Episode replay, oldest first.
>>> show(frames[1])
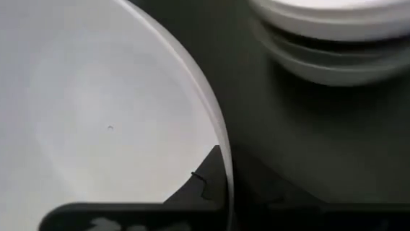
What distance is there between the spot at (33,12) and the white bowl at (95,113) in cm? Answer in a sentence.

distance from the spot at (33,12) to the white bowl at (95,113) is roughly 6.0 cm

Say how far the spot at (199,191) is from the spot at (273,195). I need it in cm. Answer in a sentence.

The Euclidean distance from the spot at (199,191) to the spot at (273,195) measures 2.0 cm.

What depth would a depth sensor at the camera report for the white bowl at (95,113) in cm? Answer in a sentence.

In camera coordinates, the white bowl at (95,113) has a depth of 14.0 cm.

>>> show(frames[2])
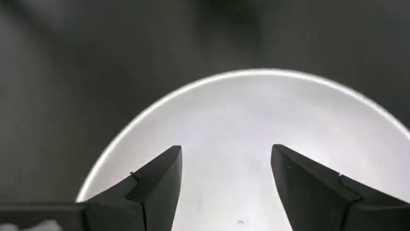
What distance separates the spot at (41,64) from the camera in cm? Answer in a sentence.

The depth at the spot at (41,64) is 27.1 cm.

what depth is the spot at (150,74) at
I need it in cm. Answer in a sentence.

Relative to the camera, the spot at (150,74) sits at a depth of 25.3 cm.

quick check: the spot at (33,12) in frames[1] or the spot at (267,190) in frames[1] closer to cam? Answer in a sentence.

In the comparison between the spot at (33,12) in frames[1] and the spot at (267,190) in frames[1], the closer to the camera is the spot at (267,190) in frames[1].

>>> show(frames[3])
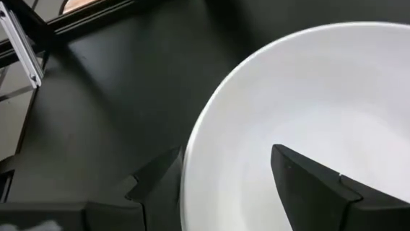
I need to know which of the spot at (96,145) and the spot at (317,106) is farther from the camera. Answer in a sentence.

Comparing the spot at (317,106) and the spot at (96,145), the more distant object is the spot at (96,145).

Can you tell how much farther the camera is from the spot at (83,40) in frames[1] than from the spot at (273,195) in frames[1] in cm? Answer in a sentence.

The spot at (83,40) in frames[1] is farther from the camera than the spot at (273,195) in frames[1] by 6.1 cm.

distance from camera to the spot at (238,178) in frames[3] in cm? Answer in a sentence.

The z-distance from the camera to the spot at (238,178) in frames[3] is 12.7 cm.

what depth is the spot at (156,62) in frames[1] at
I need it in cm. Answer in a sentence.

The estimated depth of the spot at (156,62) in frames[1] from the camera is 11.6 cm.

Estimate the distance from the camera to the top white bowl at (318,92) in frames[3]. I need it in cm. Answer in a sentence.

The estimated depth of the top white bowl at (318,92) in frames[3] from the camera is 13.4 cm.

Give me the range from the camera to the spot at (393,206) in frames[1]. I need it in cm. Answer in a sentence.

The spot at (393,206) in frames[1] lies at roughly 3.6 cm from the camera.

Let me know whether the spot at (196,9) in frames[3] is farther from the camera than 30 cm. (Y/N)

Y

